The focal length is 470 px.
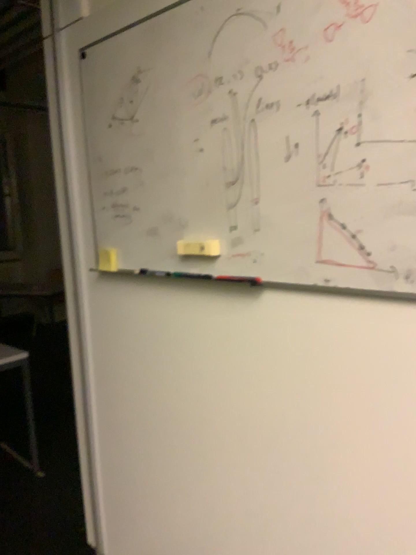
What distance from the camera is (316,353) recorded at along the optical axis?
44.4 inches

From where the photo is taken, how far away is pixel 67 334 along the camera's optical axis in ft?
6.04

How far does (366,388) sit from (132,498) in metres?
1.13

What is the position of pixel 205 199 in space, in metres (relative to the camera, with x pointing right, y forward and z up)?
(0.00, 1.29, 0.20)

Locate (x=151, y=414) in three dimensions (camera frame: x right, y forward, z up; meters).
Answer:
(-0.19, 1.60, -0.49)

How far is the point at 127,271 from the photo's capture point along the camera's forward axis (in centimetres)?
157

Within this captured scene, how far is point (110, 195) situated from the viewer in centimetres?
159

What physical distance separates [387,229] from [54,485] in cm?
240

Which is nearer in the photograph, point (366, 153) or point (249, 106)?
point (366, 153)

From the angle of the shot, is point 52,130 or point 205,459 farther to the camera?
point 52,130

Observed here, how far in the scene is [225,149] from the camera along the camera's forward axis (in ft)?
3.99

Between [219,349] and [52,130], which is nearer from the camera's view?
[219,349]

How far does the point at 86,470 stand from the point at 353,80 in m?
1.75

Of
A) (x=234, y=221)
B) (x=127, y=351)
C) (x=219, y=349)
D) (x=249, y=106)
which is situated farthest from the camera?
(x=127, y=351)

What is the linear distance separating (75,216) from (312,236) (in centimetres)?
96

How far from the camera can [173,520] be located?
1.61 metres

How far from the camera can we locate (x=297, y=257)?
1112mm

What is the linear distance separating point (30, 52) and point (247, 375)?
2.16 m

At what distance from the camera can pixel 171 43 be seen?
1297 mm

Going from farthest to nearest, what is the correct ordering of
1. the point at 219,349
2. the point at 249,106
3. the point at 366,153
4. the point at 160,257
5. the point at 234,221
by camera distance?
1. the point at 160,257
2. the point at 219,349
3. the point at 234,221
4. the point at 249,106
5. the point at 366,153

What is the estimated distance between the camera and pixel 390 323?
39.1 inches

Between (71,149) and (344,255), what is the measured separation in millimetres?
1066

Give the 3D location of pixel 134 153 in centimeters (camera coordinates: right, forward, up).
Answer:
(-23, 147, 37)
